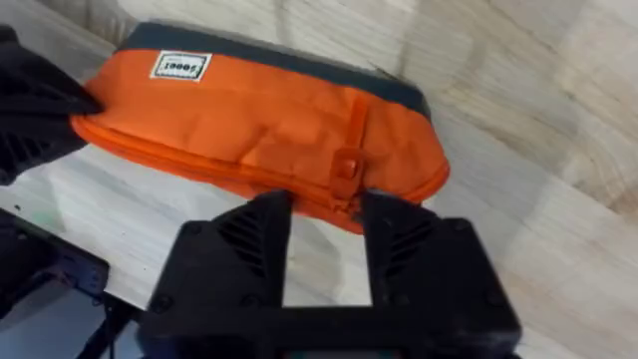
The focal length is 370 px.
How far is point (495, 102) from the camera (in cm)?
23.7
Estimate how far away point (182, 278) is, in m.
0.12
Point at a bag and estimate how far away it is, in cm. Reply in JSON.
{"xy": [253, 119], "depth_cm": 20.4}
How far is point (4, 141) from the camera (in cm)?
21.4
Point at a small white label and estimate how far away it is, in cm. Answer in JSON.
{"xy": [177, 65], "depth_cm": 22.4}
